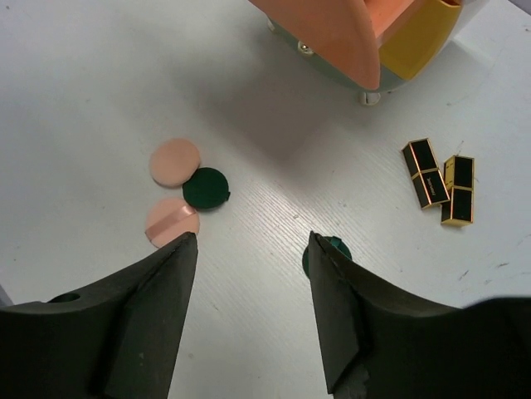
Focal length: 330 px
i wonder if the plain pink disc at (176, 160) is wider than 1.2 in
yep
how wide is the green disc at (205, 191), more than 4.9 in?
nope
